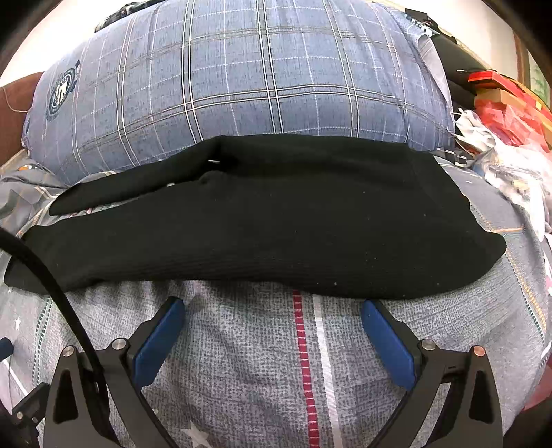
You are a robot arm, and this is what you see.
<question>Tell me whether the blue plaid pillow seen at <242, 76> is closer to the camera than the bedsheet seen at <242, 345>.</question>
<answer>No</answer>
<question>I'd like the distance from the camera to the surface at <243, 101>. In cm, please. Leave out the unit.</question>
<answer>32.0</answer>
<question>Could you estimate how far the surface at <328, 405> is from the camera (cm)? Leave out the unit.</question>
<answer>7.1</answer>
